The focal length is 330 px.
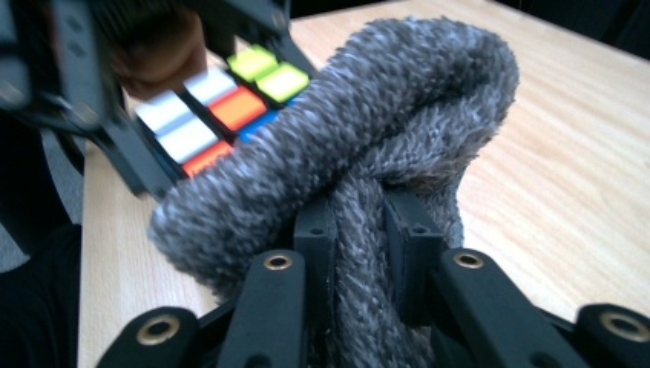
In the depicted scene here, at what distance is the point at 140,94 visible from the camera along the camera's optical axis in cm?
17.6

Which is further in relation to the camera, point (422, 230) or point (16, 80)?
point (16, 80)

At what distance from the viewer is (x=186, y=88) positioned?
4.60 inches

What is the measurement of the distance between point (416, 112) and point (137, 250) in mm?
209

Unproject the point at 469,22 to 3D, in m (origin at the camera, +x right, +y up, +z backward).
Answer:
(0.213, 0.238, -0.482)

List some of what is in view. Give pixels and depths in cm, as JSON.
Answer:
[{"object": "puzzle cube", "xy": [223, 108], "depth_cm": 11.2}, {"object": "grey cloth", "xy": [361, 121], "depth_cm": 8.1}]

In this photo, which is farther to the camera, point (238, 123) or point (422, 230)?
point (238, 123)

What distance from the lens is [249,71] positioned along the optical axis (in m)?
0.12

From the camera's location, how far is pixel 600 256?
0.21m

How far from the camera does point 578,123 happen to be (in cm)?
31.0

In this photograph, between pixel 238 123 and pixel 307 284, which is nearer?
pixel 307 284

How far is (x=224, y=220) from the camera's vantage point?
0.240 ft

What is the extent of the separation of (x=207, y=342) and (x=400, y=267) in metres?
0.04

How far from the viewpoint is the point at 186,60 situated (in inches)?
6.90

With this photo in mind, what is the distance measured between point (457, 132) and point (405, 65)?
0.02 metres

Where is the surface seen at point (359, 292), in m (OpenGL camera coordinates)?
(0.008, -0.025, -0.077)

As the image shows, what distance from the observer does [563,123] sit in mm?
310

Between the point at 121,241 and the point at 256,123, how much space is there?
0.573ft
